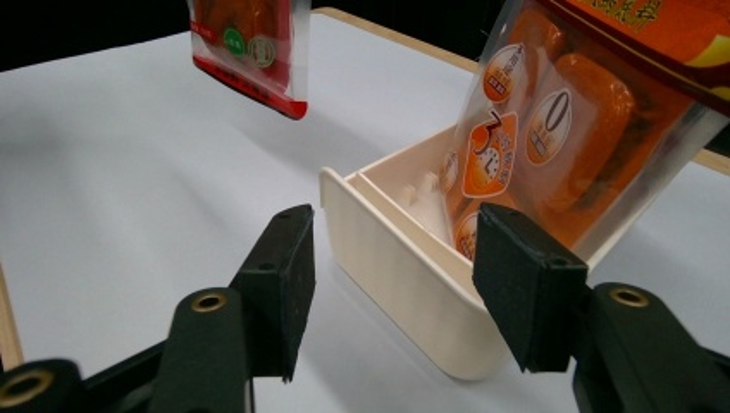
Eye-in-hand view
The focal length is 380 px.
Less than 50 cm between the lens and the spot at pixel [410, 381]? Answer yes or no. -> Yes.
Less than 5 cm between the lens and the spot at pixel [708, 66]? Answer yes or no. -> No.
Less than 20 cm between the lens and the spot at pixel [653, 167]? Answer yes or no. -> Yes.
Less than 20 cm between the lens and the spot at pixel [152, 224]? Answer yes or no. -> No.
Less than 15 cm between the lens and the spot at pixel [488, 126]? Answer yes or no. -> No.
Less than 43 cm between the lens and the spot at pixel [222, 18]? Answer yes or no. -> Yes.
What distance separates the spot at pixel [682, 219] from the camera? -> Approximately 30.1 cm.
